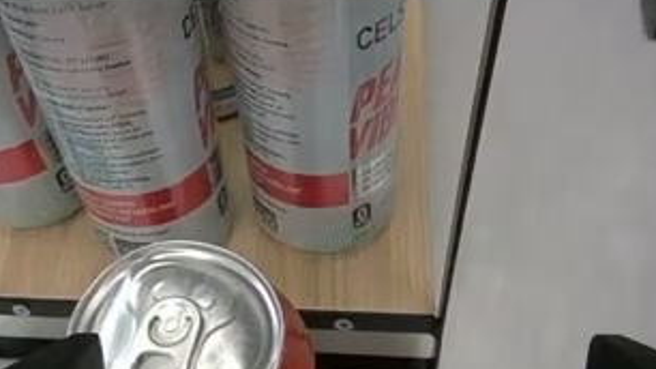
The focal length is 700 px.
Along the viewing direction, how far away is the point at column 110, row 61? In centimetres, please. From the viewpoint of this photo, the point at column 110, row 61 is 19.7 cm away.
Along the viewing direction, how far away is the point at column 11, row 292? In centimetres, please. From the viewpoint of this photo, the point at column 11, row 292 is 26.3 cm away.
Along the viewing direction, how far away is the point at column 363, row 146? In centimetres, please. From the viewpoint of this photo, the point at column 363, row 146 is 23.3 cm away.
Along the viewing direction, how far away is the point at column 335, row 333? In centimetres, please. From the viewpoint of this photo, the point at column 335, row 333 is 26.6 cm away.
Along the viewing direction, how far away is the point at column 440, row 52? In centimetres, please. From the viewpoint of this photo, the point at column 440, row 52 is 43.7 cm away.
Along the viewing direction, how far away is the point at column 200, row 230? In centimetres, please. From the viewpoint of this photo, the point at column 200, row 230 is 25.8 cm away.
